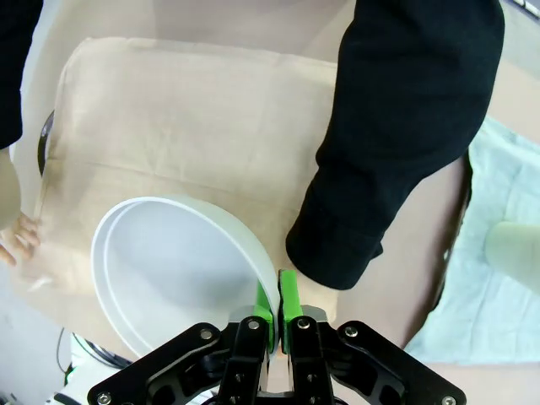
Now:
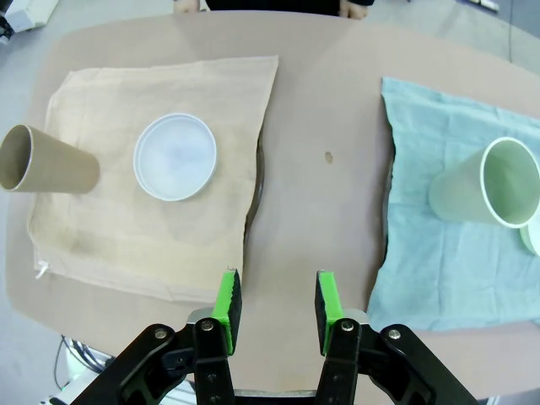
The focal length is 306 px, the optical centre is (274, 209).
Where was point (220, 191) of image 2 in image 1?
[278, 210]
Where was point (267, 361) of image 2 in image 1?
hidden
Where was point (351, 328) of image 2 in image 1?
on the gripper
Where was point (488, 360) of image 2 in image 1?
[493, 391]
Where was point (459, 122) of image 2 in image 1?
[528, 172]
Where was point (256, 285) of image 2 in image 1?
hidden
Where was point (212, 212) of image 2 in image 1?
[265, 232]
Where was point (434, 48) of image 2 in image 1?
[516, 82]
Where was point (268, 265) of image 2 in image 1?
[319, 293]
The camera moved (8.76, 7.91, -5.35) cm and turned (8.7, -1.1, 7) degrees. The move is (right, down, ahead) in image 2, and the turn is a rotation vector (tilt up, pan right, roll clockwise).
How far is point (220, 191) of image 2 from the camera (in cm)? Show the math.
Match in image 1: (278, 210)
Lens distortion: small
Without the rotation = (278, 210) rotated by (-8.7, 1.1, -7) degrees = (287, 256)
Parallax in x = 287 − 220 = 67 px
Pixels from centre = 287 − 274 = 13 px
Depth = (focal length × move right − pixels from centre × move ahead) / parallax = (306 × 8.76 − 13 × (-5.35)) / 67 = (2680.56 − (-69.55)) / 67 = 2750.11 / 67 = 41.0 cm
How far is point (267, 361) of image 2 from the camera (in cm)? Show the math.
Match in image 1: hidden, so can't triangulate
Depth by eye ≈ 40.2 cm
